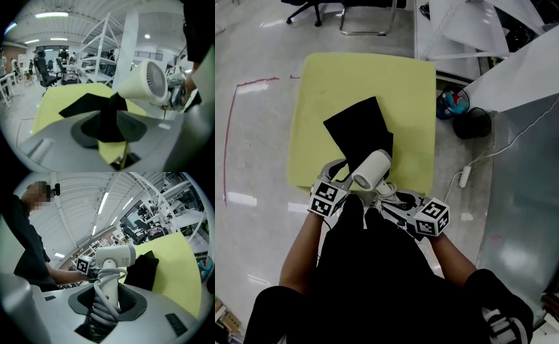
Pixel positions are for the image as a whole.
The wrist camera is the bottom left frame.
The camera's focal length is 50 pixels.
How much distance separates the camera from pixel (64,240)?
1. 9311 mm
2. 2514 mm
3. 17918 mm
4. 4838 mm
2. 2514 mm
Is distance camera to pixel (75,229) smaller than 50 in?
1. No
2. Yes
1. No
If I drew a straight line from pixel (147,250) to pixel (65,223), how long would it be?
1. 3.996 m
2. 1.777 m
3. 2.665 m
3. 2.665 m
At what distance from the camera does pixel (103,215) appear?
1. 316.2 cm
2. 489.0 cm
1. 316.2 cm
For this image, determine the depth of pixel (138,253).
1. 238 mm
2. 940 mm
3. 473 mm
3. 473 mm
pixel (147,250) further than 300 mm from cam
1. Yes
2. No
1. Yes
